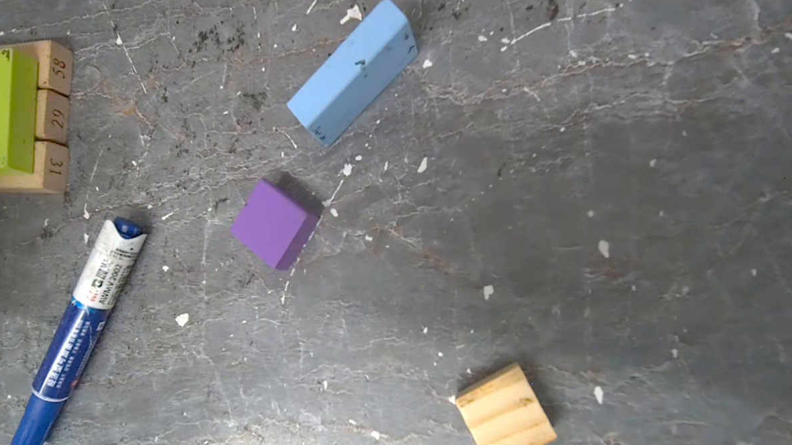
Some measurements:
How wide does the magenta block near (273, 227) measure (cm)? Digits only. 3.2
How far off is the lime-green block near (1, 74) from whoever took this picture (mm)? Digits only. 237
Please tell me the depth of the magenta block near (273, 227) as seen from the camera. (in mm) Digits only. 208
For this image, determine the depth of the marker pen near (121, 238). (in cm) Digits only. 22.6
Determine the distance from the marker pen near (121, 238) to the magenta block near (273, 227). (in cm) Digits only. 8.2
